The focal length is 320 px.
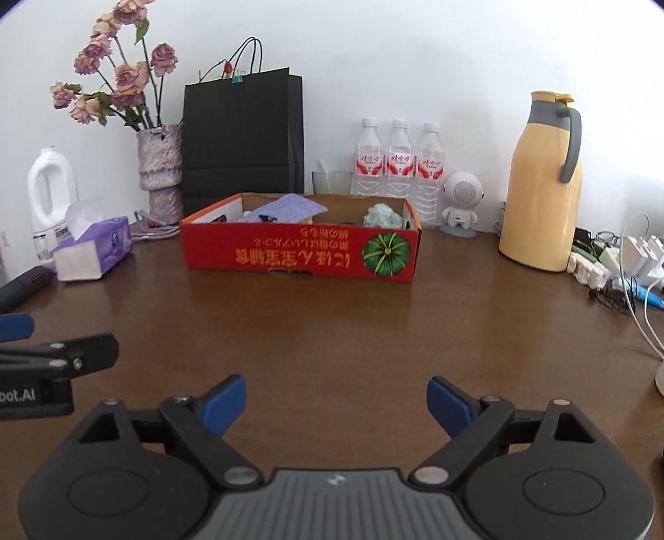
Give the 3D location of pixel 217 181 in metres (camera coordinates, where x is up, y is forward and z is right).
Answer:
(0.188, 0.628, -0.237)

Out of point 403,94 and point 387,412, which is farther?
point 403,94

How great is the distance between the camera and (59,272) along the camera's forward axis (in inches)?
15.43

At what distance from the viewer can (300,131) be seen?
25.19 inches

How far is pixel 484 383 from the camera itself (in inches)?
9.08

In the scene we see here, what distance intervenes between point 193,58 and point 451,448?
2.885 ft

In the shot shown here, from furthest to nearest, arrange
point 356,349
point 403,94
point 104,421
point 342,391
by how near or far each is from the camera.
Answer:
1. point 403,94
2. point 356,349
3. point 342,391
4. point 104,421

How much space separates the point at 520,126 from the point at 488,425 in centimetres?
72.9

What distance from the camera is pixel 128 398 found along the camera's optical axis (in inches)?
8.10

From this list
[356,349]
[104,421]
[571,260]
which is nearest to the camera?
[104,421]

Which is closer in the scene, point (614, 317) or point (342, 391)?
point (342, 391)

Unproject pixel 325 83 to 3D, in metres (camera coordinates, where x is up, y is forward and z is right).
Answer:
(0.405, 0.620, -0.017)

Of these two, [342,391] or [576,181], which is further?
[576,181]

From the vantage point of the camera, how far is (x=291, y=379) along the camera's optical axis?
240mm

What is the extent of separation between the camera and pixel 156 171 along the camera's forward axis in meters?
0.63

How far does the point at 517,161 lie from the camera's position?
18.49 inches

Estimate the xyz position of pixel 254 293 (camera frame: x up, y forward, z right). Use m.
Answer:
(-0.027, 0.375, -0.091)

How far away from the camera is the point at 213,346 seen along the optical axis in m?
0.28

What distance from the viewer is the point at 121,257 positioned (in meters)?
0.48

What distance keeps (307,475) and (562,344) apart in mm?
337

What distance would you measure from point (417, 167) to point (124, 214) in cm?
79.1

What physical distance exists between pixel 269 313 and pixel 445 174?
51.0 centimetres

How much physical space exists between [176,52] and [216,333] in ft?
2.47
